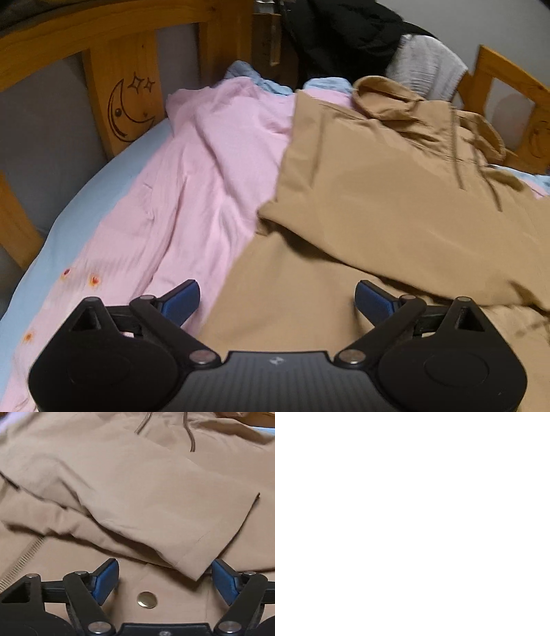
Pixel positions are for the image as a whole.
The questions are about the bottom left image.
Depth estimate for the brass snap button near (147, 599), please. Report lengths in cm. 16.1 cm, roughly.
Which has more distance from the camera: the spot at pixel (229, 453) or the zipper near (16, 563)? Probably the spot at pixel (229, 453).
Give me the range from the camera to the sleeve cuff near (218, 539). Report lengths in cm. It's about 18.4 cm away.
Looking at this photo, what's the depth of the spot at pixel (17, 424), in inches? 14.5 in.
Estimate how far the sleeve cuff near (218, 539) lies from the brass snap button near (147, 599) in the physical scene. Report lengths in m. 0.081 m or so.
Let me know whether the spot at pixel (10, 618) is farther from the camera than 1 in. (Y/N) Y
